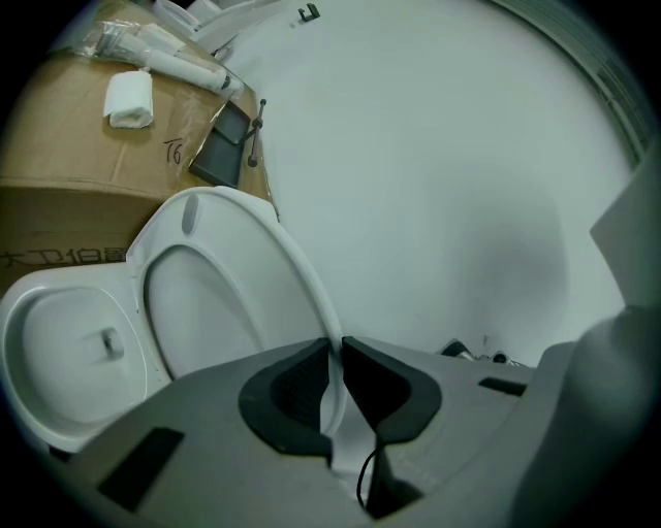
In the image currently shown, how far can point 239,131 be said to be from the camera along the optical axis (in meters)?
0.278

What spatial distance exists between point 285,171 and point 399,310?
426 millimetres

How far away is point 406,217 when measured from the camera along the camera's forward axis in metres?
0.282

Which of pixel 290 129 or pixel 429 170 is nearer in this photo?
pixel 429 170

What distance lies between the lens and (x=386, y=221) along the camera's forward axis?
294 mm

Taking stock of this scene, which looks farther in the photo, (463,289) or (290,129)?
(290,129)

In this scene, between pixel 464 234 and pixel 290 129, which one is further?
pixel 290 129

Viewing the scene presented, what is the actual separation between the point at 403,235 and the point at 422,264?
0.223 ft

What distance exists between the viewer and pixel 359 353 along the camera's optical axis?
8.6cm

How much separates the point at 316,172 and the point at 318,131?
12.6cm

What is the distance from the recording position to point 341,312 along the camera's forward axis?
329 millimetres

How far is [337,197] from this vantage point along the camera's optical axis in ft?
1.064

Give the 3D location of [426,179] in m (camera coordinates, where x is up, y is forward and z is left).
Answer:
(0.170, 0.266, -0.191)

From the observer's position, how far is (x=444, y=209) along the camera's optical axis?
10.15 inches

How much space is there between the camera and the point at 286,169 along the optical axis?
1.180ft

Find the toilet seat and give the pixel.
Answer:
(222, 216)

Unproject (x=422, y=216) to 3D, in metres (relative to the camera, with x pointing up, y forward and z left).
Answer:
(0.093, 0.272, -0.178)

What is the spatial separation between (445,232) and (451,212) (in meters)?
0.042
